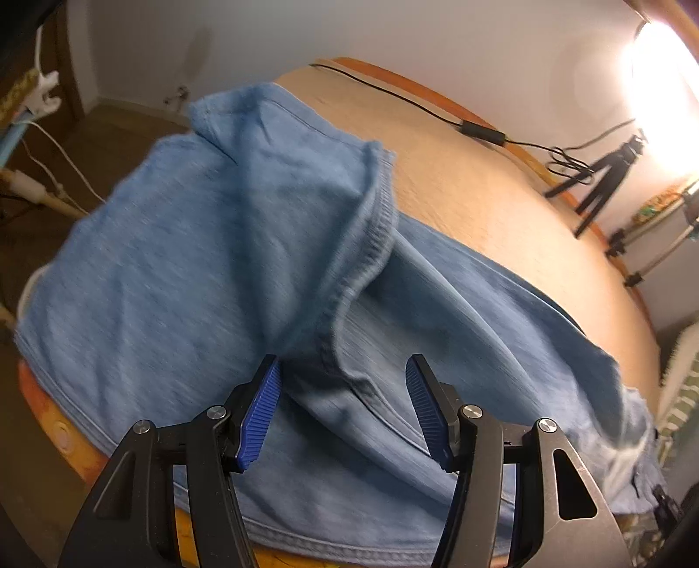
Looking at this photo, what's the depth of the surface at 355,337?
Somewhere near 14.2 cm.

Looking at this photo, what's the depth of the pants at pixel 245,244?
Somewhere near 14.8 cm.

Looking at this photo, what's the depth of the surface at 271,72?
Somewhere near 44.3 cm.

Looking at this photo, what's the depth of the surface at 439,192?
Somewhere near 23.5 cm.

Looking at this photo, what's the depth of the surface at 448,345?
Somewhere near 14.9 cm.

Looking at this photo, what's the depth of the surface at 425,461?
Somewhere near 11.5 cm.

